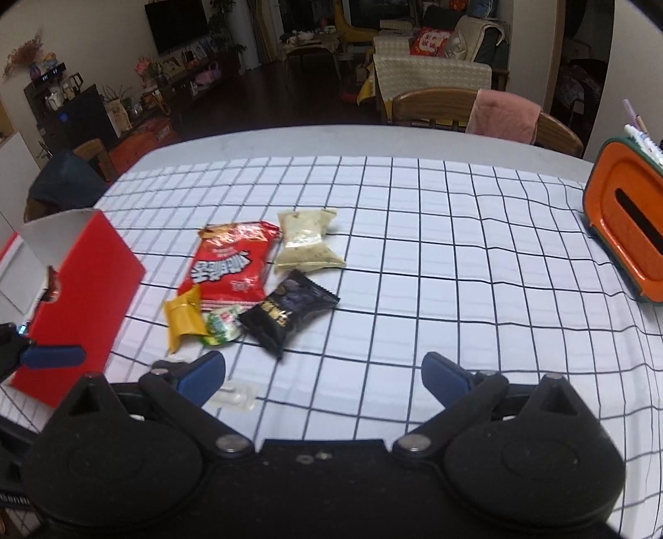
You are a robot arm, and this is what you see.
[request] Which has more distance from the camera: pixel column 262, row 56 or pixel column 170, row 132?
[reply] Pixel column 262, row 56.
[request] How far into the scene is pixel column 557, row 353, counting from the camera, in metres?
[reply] 0.2 m.
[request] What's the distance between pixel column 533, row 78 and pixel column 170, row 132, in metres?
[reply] 2.7 m.
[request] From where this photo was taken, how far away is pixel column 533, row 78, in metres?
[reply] 1.3 m.
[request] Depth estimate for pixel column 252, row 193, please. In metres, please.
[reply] 0.4 m.
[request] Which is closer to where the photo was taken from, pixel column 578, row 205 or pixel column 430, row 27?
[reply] Pixel column 578, row 205.
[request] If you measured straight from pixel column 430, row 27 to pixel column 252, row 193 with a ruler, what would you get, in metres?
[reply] 2.5 m.
